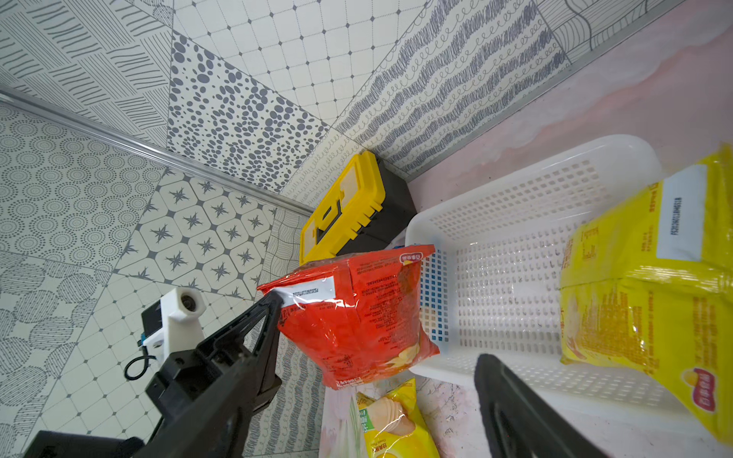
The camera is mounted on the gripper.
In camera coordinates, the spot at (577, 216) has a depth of 37.5 cm.
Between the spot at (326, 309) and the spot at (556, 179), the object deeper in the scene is the spot at (556, 179).
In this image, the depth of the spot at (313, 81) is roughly 53.9 cm.
